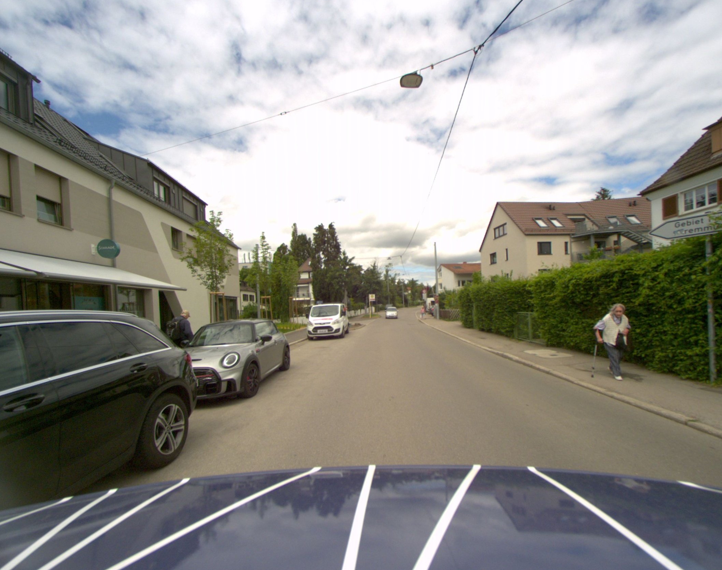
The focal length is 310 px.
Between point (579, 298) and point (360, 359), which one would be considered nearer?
point (579, 298)

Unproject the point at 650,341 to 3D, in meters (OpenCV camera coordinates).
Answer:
(5.99, 1.16, 6.07)

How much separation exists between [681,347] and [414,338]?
1102 cm

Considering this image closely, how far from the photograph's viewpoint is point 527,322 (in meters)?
12.9

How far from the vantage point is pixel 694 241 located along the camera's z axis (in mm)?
5258

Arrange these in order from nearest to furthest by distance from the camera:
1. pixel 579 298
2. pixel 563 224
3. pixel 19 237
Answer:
pixel 579 298 < pixel 19 237 < pixel 563 224

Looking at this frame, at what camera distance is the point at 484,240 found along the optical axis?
3910 centimetres

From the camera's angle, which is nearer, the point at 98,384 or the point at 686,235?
the point at 98,384

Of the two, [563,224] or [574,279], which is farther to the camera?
[563,224]

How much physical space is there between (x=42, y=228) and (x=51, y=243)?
0.49m

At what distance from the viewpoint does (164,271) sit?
16.5m

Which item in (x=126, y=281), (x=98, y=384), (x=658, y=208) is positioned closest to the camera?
(x=98, y=384)

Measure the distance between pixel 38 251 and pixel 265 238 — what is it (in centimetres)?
1202

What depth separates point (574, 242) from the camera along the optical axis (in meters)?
31.0

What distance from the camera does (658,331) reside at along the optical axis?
19.6 ft

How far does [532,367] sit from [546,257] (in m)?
27.3

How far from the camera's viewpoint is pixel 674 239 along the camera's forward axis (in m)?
5.48

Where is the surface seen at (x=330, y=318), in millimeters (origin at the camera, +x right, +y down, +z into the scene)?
(-1591, 1843, 16647)

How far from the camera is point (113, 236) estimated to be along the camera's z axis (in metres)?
13.2

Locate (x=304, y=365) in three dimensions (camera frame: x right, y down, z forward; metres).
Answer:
(-1.69, 2.49, 9.43)

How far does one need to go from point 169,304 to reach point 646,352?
20053 millimetres

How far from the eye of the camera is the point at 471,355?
10.5 metres

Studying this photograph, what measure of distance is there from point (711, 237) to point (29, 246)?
16395mm
